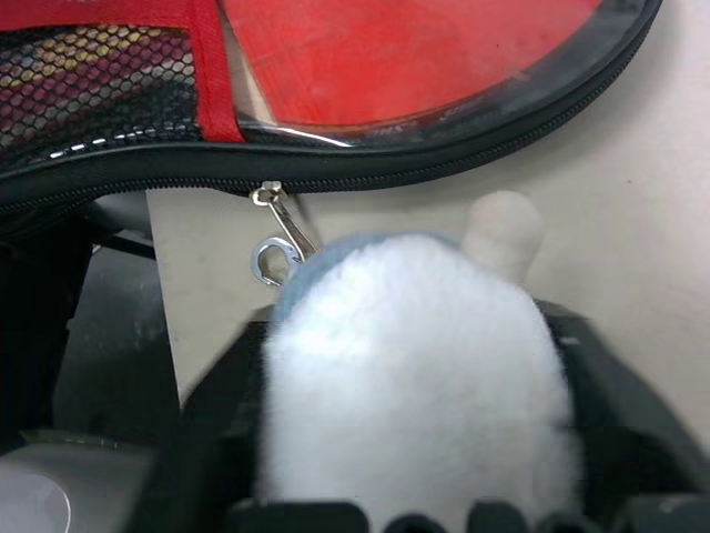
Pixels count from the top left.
> How far is the grey plush keychain seen at (416, 368) from where the picture was taken? Roughly is fine.
0.06 metres
> What's the depth of pixel (688, 259) in this frame? Roughly is fine.
0.14 metres
> Quick one: depth of pixel (293, 476)? Roughly is fine.
0.06 metres
> Which of pixel (23, 144) and pixel (318, 438) is at the front, depth-wise?
pixel (318, 438)
